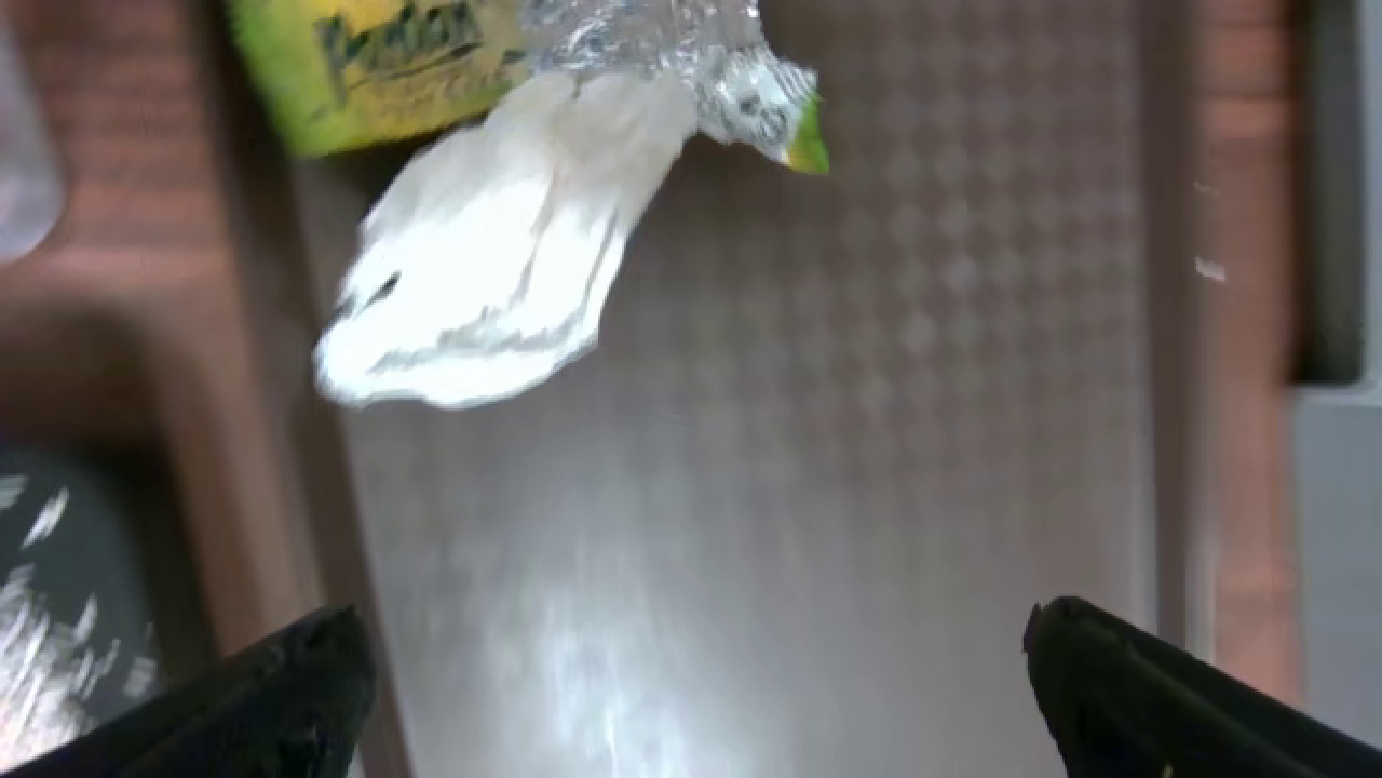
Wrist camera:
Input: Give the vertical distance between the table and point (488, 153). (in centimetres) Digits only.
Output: 4.7
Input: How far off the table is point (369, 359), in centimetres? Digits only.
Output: 2.2
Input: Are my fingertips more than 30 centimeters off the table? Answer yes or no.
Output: no
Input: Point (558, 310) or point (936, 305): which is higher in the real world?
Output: point (558, 310)
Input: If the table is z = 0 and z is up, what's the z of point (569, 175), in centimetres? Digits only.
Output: 4.7
